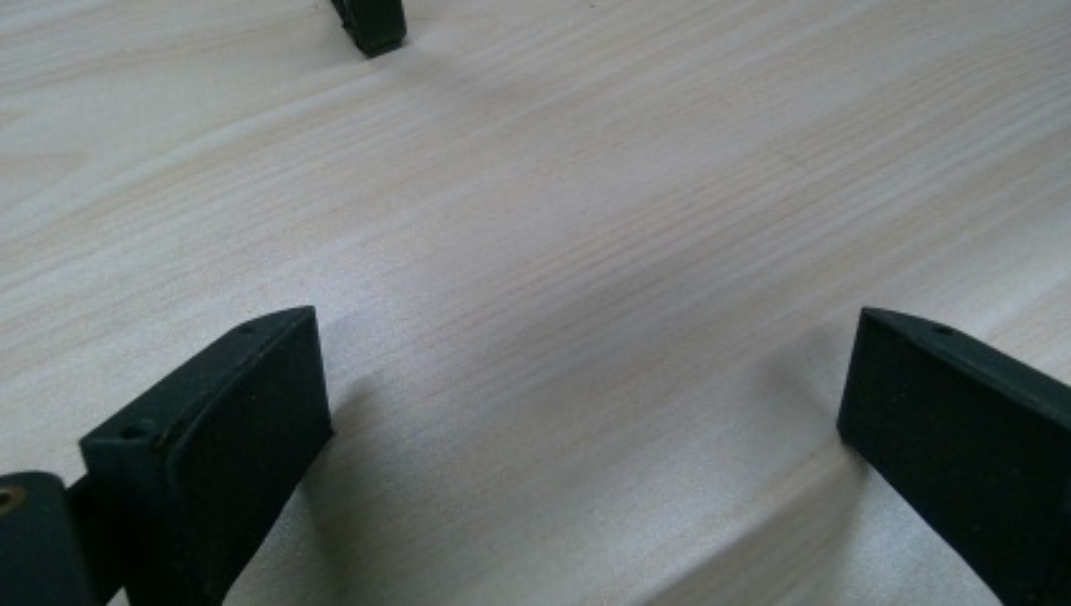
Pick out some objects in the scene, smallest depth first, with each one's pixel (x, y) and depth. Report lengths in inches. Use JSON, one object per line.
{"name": "black plastic object", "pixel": [180, 488], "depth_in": 2.4}
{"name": "black plastic object", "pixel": [973, 438], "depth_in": 2.7}

